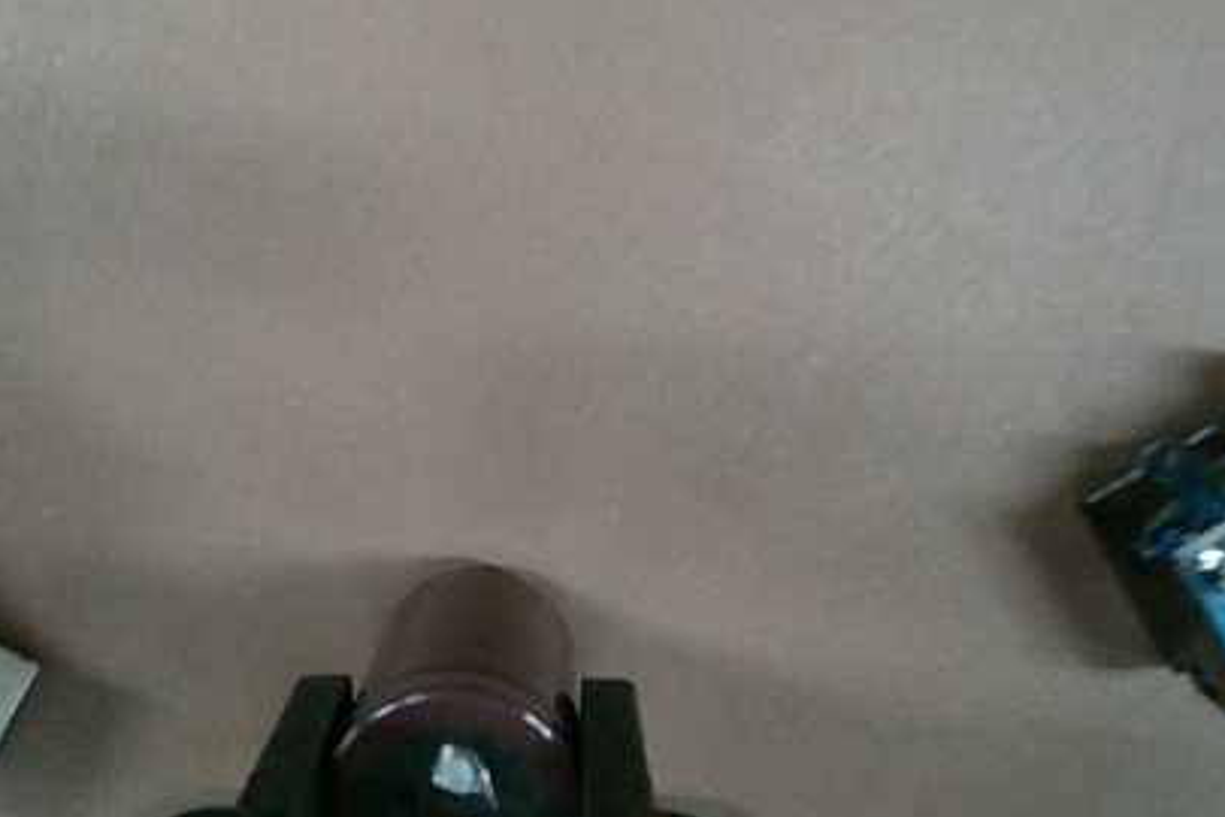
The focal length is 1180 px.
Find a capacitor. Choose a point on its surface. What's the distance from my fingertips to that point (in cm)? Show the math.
Where the fingertips would meet: pixel (462, 789), depth ≈ 16.4 cm
Capacitor: pixel (455, 764), depth ≈ 13.3 cm
Forward = object depth − fingertip depth = 13.3 − 16.4 = -3.1 cm
Right of the fingertips ≈ 0.1 cm
Down from the fingertips ≈ -1.5 cm
Distance = √(forward² + right² + down²) = √((-3.1)² + 0.1² + (-1.5)²) = 3.4 cm
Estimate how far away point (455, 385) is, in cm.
17.2
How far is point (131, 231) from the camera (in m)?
0.17
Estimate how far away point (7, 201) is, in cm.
16.6
